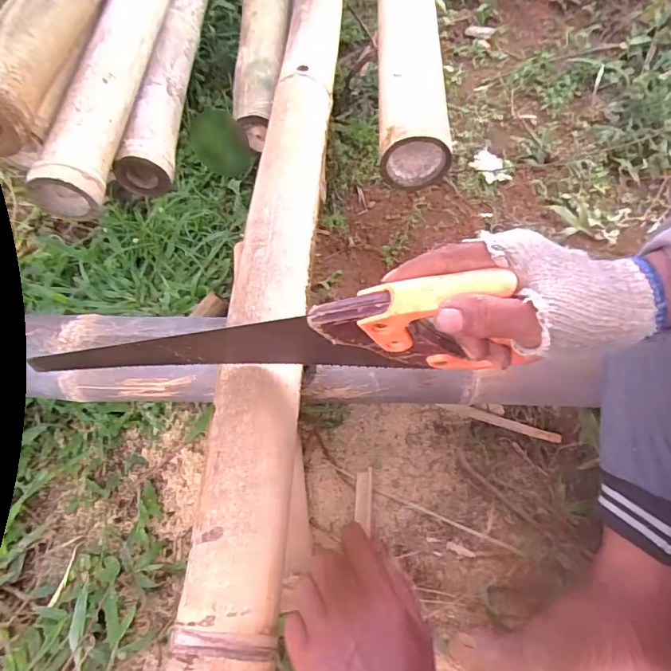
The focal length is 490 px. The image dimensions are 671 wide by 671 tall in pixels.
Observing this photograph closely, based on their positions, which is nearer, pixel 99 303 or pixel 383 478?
pixel 383 478

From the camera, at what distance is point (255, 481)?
39.6cm

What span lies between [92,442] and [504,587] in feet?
1.75

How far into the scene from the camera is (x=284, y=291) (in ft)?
1.60

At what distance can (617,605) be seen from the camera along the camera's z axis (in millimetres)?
435

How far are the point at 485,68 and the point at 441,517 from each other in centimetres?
89.4

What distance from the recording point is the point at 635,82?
0.85 meters

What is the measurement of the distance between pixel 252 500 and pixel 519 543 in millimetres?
305

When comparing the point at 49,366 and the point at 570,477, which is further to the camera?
the point at 570,477

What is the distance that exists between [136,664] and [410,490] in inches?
13.43

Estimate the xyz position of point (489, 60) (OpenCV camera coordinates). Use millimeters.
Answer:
(319, -567, 1008)

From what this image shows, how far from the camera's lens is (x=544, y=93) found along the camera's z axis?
0.93m

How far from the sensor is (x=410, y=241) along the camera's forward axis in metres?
0.77

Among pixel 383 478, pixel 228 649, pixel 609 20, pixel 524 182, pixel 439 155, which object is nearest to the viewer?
pixel 228 649

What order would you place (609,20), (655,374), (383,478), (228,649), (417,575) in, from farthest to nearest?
(609,20) > (383,478) > (417,575) > (655,374) > (228,649)

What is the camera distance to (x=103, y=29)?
26.10 inches

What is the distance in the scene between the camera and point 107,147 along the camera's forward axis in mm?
606

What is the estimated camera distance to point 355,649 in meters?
0.32

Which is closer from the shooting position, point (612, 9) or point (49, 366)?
point (49, 366)

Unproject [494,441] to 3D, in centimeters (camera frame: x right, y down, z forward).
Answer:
(19.4, 12.9, 59.4)

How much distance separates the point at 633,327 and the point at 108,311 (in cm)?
66.6

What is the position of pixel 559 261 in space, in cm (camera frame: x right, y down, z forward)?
(13.6, -4.5, 29.6)

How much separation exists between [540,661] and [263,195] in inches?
20.54
